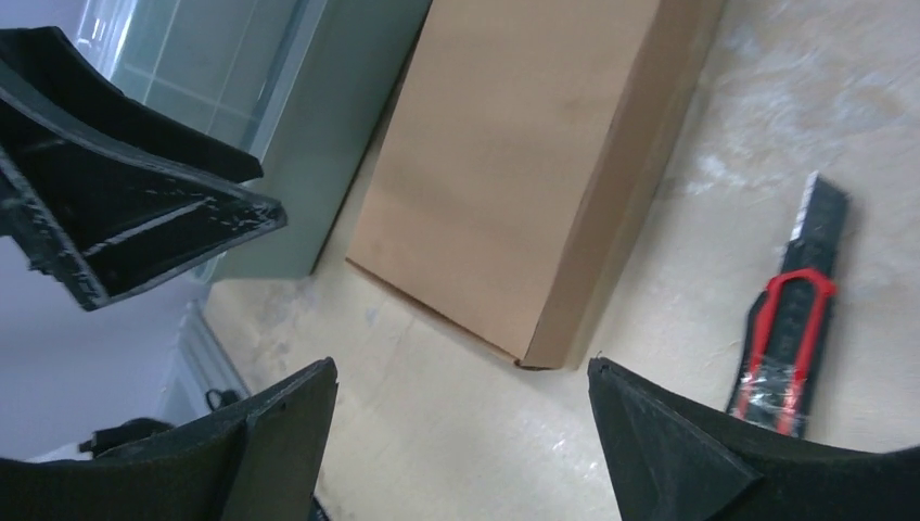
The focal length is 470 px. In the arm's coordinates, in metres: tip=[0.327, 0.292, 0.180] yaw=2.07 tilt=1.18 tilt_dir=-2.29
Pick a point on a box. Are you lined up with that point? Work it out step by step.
Box: at (547, 89)
Going straight down, the gripper lands at: (644, 363)
Offset right in the picture ≈ -0.017 m
Offset up in the picture ≈ 0.150 m
Picture right, in the arm's axes = (cos(yaw), sin(yaw)) = (cos(2.07), sin(2.07)) = (-0.479, 0.878)
Picture up, in the arm's axes = (-sin(yaw), cos(yaw)) = (-0.878, -0.479)
Move = offset right × picture right + offset up × picture up = -0.017 × (-0.479, 0.878) + 0.150 × (-0.878, -0.479) = (-0.124, -0.087) m
New position = tip + move = (0.327, 0.292) + (-0.124, -0.087) = (0.203, 0.205) m
Distance to move = √((-0.124)² + (-0.087)²) = 0.151 m
Lined up (within 0.02 m)? 0.151 ≥ 0.02, so no
